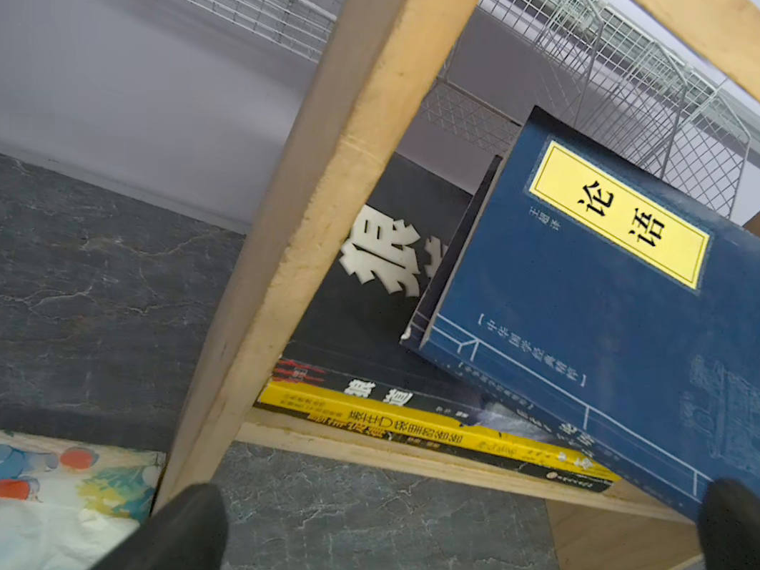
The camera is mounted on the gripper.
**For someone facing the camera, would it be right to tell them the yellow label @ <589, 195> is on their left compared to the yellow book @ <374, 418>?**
Yes

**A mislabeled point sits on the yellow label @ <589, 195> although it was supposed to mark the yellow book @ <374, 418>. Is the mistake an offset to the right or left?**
Right

